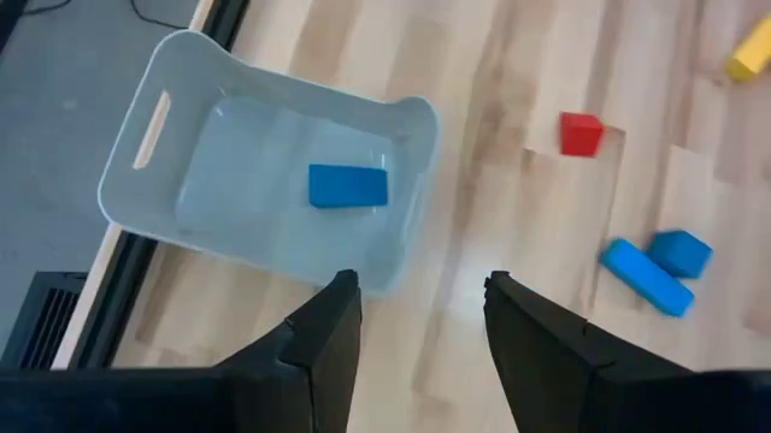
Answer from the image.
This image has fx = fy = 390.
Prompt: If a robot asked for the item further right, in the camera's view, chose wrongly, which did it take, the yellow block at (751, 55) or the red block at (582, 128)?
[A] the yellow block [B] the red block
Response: [B] the red block

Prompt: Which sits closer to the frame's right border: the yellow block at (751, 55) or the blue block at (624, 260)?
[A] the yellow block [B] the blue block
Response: [A] the yellow block

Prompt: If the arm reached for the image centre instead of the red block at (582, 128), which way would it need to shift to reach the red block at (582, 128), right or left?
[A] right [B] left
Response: [A] right

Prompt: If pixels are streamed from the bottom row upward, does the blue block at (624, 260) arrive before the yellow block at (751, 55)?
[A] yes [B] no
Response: [A] yes

